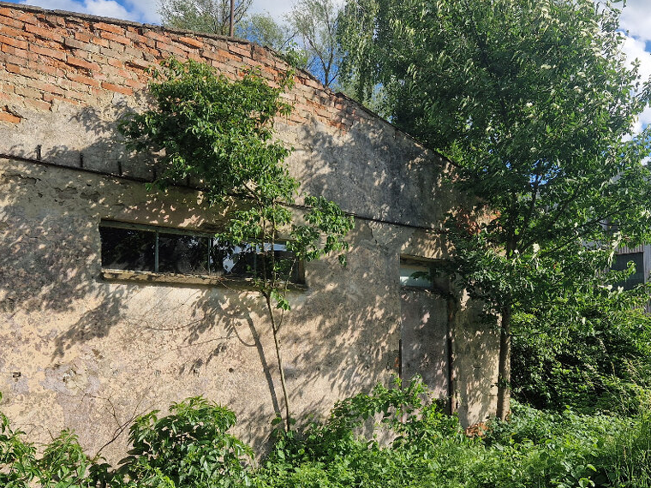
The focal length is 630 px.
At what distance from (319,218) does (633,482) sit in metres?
3.70

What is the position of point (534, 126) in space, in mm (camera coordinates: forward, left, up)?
(7369, -2503, 1407)

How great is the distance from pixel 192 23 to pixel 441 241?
49.7ft

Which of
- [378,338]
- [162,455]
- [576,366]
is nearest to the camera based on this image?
[162,455]

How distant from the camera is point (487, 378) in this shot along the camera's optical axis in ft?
28.1

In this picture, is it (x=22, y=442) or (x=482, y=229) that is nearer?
(x=22, y=442)

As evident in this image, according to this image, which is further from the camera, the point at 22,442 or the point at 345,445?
the point at 345,445

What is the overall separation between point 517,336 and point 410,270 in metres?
1.96

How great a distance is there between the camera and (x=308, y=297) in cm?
680

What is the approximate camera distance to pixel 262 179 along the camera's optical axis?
5.99 m

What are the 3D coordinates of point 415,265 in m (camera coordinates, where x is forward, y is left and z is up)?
(8.15, -1.18, -0.29)

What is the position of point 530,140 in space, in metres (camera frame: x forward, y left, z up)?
(7.41, -2.47, 1.24)

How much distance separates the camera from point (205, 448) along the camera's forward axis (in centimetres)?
464

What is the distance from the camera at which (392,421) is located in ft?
20.1

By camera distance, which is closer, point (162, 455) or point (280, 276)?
point (162, 455)

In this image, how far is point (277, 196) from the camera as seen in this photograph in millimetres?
6386

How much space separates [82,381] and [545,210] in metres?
5.71

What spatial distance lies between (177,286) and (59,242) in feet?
3.49

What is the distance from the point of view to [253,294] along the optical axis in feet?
21.1

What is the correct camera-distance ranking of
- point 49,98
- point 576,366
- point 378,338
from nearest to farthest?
point 49,98, point 378,338, point 576,366

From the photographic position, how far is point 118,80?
606 centimetres

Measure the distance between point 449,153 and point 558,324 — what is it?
2855 millimetres

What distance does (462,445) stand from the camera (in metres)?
6.15
